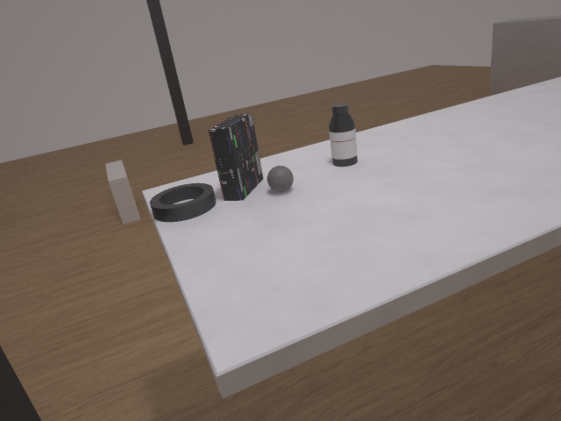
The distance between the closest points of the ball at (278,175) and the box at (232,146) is 3.4 centimetres.
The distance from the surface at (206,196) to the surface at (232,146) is 9.1 centimetres.
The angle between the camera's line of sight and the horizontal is 24°.
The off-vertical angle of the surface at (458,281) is 0°.
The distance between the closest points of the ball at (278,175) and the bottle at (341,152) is 11.4 centimetres.
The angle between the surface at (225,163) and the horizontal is 90°.
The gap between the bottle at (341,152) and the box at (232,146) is 13.6 centimetres.
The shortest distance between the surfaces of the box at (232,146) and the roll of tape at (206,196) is 1.3 centimetres.
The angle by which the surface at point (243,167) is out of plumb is 0°.
